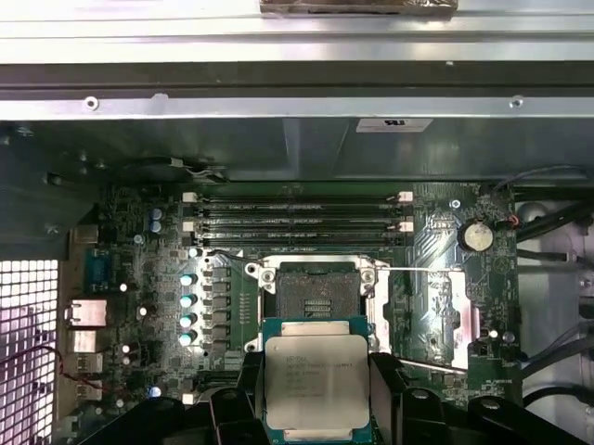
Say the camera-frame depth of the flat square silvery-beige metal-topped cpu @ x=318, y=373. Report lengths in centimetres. 15.2
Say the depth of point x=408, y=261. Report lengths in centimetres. 26.2
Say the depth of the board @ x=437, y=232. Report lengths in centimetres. 26.4
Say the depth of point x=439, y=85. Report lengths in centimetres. 11.8
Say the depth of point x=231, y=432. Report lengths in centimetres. 9.1
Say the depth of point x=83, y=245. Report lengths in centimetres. 25.2
